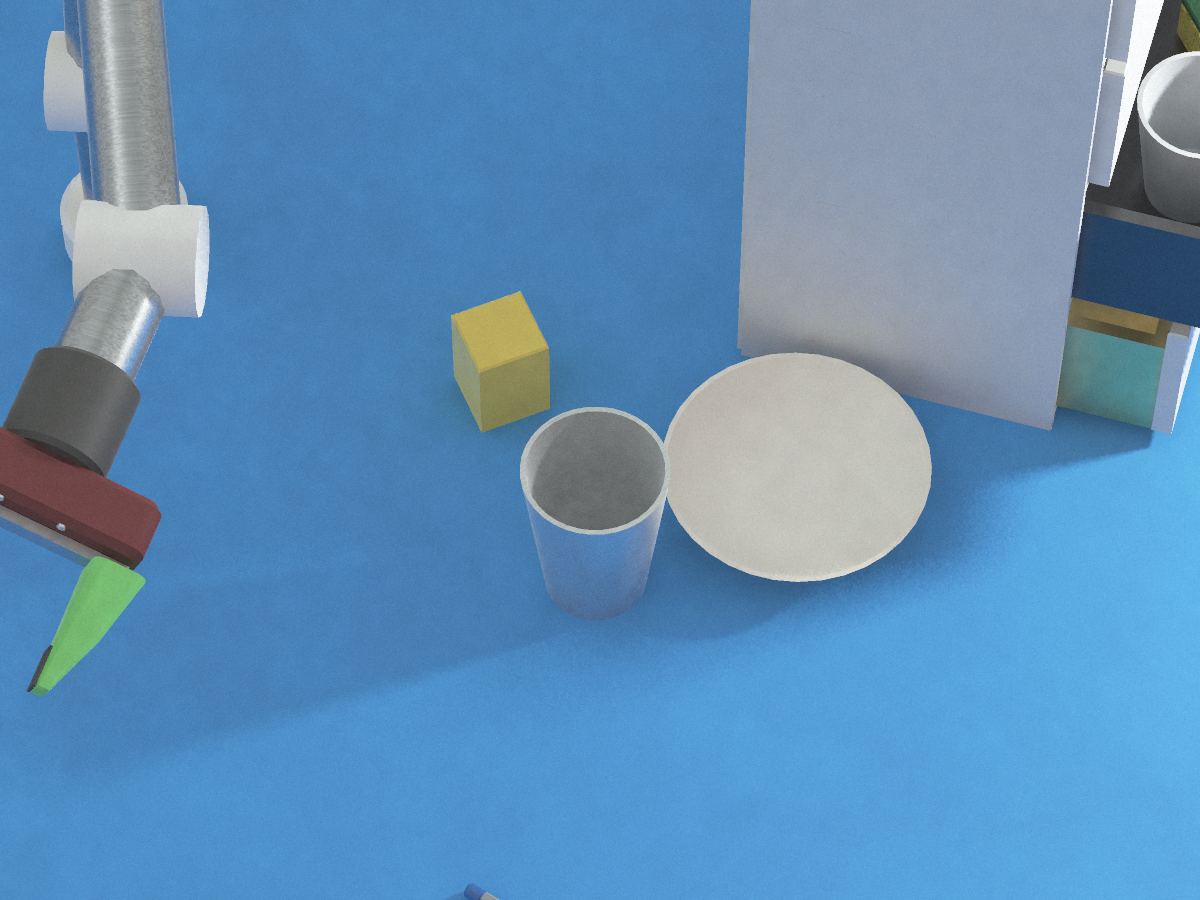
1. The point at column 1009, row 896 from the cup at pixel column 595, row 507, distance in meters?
roughly 0.33 m
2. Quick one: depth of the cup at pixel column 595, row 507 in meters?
roughly 2.83 m
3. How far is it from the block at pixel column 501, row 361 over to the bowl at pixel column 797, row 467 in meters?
roughly 0.19 m
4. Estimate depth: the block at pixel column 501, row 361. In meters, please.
roughly 2.83 m
